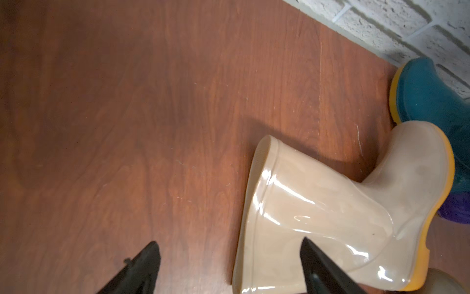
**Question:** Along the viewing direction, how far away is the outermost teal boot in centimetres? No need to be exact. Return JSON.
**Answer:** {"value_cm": 30}

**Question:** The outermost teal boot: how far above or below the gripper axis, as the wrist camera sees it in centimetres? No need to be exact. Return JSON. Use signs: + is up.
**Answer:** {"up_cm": 3}

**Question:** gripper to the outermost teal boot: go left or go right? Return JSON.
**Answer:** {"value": "right"}

